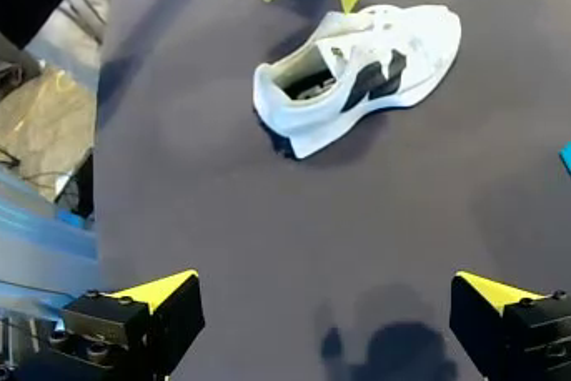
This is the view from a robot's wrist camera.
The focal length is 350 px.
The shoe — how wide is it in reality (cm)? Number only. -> 13.2
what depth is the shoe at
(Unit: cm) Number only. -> 36.7
